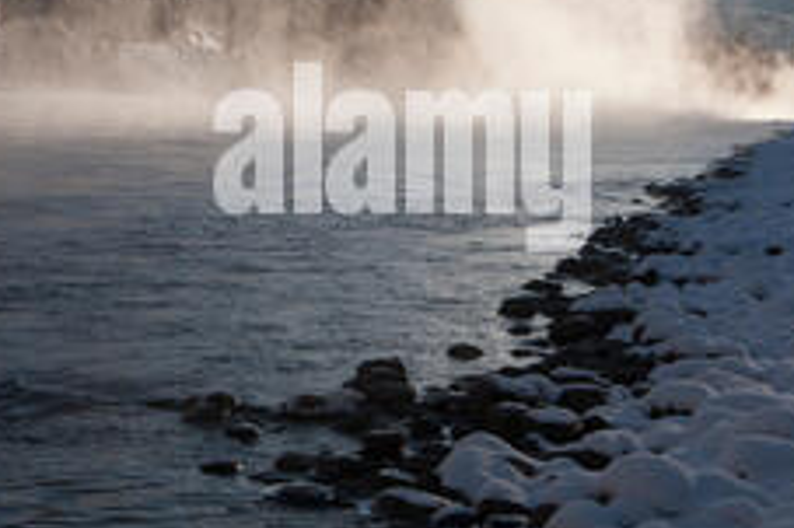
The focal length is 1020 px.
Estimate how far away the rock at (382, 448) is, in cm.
660.9
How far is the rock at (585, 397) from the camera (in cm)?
756.6
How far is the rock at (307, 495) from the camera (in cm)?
584.0
